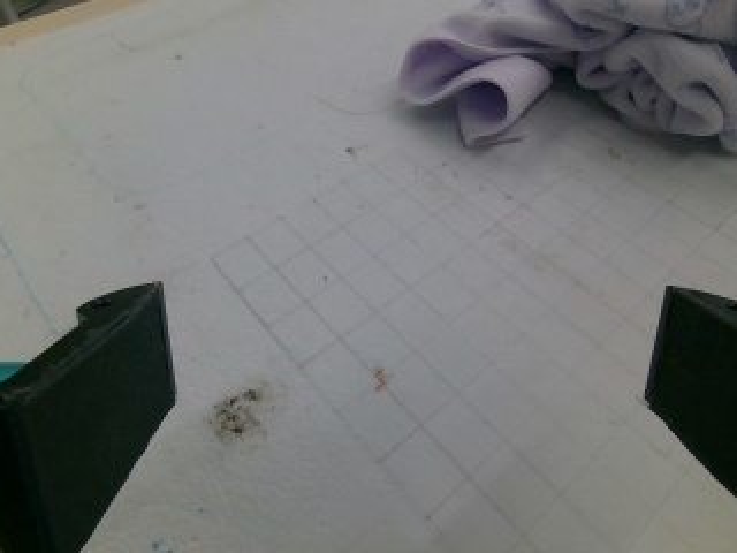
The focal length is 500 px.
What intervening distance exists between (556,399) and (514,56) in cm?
19.1

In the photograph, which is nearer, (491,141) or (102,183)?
(102,183)

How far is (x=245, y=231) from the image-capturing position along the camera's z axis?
23.8cm

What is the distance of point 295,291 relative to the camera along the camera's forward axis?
0.715ft

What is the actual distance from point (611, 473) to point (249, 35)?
1.125 feet

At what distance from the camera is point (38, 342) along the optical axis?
20.0 centimetres

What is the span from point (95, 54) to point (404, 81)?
0.709 feet

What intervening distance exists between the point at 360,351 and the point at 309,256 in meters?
0.054

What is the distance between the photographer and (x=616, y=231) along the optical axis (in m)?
0.243

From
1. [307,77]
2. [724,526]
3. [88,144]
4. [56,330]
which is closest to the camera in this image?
[724,526]

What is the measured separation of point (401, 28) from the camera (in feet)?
1.185

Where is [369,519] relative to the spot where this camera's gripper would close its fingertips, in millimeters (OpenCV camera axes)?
(-7, 72, 49)

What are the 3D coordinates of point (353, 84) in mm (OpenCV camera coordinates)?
(-10, -122, 316)

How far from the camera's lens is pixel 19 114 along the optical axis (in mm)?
294

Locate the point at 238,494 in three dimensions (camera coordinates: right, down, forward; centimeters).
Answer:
(-4.4, 7.3, 16.7)

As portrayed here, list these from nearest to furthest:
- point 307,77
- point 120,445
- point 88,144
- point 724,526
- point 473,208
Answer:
1. point 120,445
2. point 724,526
3. point 473,208
4. point 88,144
5. point 307,77

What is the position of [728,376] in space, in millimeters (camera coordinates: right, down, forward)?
(58, 16, 80)

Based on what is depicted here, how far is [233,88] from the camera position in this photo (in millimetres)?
311

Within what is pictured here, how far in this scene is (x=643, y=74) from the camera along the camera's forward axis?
27.0 cm

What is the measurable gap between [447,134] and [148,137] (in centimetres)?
17.1

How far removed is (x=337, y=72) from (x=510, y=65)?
0.111 metres

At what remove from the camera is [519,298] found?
21.8 centimetres

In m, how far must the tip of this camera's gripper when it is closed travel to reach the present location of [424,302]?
0.104

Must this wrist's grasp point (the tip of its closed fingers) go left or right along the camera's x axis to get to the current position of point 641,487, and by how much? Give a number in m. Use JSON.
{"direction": "right", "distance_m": 0.086}

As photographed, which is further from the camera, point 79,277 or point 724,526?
point 79,277

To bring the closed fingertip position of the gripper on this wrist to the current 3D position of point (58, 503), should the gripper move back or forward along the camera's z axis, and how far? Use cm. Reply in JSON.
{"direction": "back", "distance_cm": 5.4}

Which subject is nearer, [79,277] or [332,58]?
[79,277]
